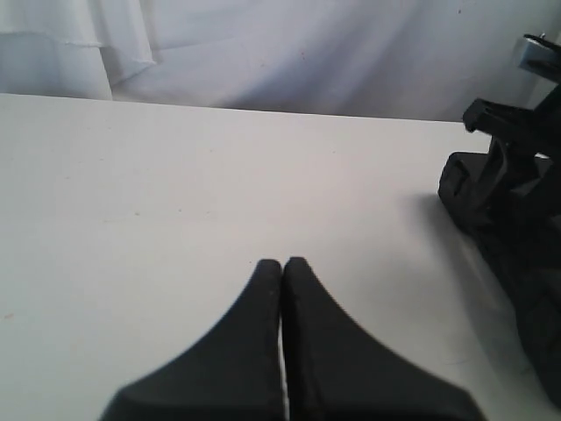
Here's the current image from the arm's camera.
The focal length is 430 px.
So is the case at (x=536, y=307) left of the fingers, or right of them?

right

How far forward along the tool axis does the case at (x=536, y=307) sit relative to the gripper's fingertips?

6.1 inches

